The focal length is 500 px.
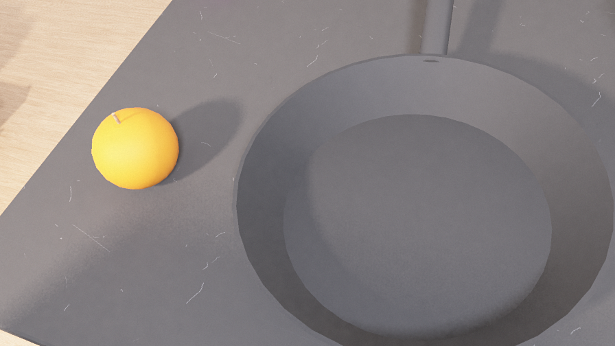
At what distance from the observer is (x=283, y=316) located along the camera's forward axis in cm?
32.7

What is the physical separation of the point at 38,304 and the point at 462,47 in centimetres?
40.6

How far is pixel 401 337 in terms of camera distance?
0.304 m

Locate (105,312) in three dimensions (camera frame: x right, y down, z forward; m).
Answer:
(-0.142, 0.098, 0.348)

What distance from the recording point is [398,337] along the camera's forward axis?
304mm

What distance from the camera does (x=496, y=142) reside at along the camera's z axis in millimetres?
379

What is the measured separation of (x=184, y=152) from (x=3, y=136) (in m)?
1.546

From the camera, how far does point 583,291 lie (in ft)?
0.872

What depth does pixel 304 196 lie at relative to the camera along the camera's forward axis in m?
0.376

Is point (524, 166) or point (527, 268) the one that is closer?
point (527, 268)

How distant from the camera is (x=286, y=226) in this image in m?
0.363

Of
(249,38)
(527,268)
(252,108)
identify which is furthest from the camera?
(249,38)

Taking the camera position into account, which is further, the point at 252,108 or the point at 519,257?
the point at 252,108

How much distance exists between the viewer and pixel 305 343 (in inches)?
12.37

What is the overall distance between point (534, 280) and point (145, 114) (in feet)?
0.976

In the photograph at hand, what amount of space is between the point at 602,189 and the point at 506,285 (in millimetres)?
83

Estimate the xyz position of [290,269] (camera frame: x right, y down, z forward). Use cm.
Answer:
(-1.1, 6.6, 33.7)

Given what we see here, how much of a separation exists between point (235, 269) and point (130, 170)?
0.354 feet

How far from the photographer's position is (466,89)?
38.5 cm

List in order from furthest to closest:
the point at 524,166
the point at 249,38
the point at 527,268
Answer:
the point at 249,38 > the point at 524,166 > the point at 527,268

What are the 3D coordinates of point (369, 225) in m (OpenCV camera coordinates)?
(0.044, 0.037, 0.353)

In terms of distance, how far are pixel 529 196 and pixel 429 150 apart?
0.259 ft
